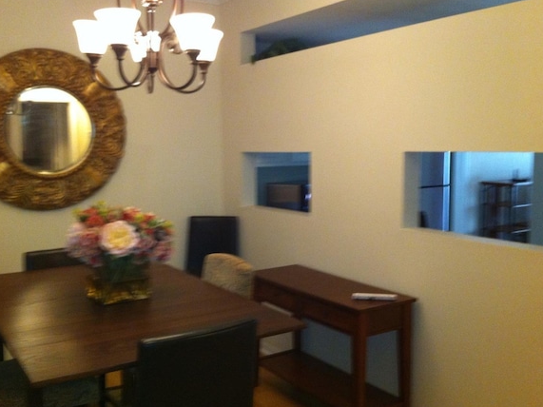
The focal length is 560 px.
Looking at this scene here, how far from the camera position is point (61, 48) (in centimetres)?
390

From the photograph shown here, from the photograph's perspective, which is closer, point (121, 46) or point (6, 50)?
point (121, 46)

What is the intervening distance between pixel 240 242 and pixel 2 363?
207 centimetres

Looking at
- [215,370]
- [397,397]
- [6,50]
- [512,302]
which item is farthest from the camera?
[6,50]

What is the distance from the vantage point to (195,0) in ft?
14.2

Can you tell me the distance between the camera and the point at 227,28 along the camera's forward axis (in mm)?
4401

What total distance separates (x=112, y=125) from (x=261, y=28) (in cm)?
129

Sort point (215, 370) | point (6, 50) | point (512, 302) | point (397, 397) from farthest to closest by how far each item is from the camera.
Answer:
point (6, 50) > point (397, 397) > point (512, 302) > point (215, 370)

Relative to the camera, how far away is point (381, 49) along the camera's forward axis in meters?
3.07

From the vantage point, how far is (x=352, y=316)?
9.13ft

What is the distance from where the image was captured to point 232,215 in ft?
14.9

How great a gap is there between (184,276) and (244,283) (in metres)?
0.37

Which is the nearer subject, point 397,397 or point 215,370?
point 215,370

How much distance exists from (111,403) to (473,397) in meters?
1.90

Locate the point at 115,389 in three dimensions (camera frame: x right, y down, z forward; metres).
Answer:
(-0.90, 1.08, 3.25)

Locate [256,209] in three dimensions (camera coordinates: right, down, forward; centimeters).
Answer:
(-12, 5, 426)

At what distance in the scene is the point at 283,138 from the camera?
12.8 ft

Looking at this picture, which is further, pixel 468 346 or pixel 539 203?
pixel 539 203

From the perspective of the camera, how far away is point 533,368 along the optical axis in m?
2.44

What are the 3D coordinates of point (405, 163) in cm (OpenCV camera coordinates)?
(72, -22, 298)

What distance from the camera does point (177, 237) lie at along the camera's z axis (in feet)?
14.7

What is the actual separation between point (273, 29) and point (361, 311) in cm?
228

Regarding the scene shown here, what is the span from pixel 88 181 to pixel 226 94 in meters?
1.28
